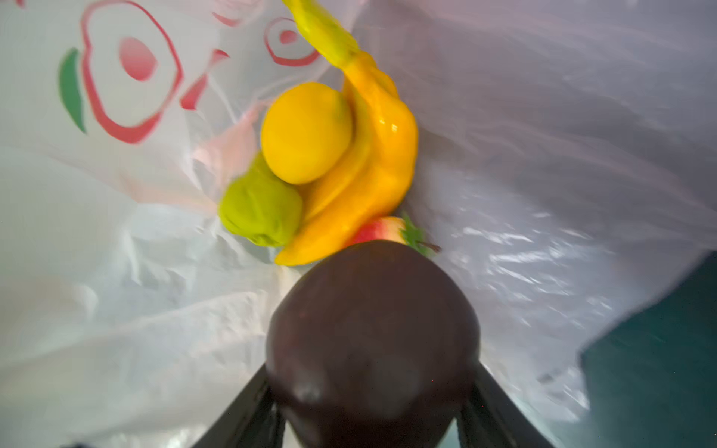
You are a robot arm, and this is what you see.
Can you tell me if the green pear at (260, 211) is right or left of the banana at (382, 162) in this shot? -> left
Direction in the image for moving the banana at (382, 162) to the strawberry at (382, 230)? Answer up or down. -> down
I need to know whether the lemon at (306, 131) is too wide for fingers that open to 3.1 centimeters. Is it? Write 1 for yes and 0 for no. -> 1
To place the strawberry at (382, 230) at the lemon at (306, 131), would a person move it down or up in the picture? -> up
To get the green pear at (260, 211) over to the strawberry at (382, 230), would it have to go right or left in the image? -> right
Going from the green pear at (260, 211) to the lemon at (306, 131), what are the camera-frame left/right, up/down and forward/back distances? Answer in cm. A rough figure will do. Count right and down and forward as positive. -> 4, -5, -2
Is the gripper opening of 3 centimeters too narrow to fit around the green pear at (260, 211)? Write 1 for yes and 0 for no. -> 1
